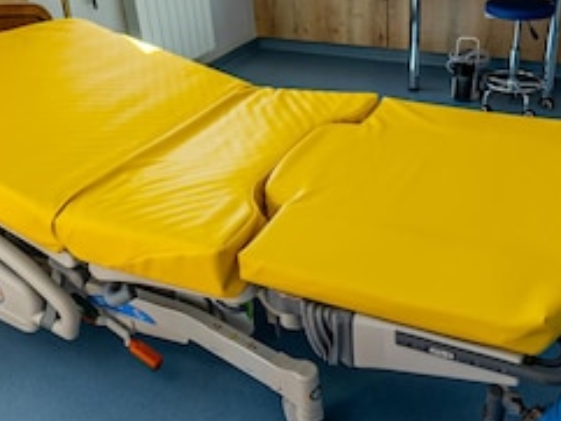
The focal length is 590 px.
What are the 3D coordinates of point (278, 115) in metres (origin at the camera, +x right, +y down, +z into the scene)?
(0.00, -0.27, 1.61)

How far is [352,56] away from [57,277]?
290cm

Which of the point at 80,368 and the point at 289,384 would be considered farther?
the point at 80,368

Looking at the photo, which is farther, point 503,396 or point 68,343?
point 68,343

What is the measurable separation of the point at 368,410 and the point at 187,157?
79 cm

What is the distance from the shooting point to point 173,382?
1.71 metres

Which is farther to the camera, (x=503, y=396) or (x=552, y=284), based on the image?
(x=503, y=396)

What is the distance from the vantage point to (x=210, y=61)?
387 centimetres

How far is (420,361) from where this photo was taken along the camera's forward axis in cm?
111

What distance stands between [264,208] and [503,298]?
53 centimetres

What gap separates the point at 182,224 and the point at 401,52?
120 inches

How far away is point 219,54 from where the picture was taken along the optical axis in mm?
3925

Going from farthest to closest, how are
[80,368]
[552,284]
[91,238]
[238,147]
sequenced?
[80,368], [238,147], [91,238], [552,284]

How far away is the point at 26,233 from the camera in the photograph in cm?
137

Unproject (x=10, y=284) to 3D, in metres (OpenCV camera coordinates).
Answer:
(-0.67, 0.17, 1.61)

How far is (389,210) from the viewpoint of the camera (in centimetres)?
118

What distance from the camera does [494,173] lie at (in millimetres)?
1254

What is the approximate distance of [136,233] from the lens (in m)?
1.20

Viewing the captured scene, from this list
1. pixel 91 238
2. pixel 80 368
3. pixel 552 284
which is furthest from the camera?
pixel 80 368

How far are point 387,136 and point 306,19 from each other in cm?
284

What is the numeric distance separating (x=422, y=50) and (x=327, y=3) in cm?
73

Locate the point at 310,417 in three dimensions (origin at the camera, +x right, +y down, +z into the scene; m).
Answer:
(0.08, 0.45, 1.39)

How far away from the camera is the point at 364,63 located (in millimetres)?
3899
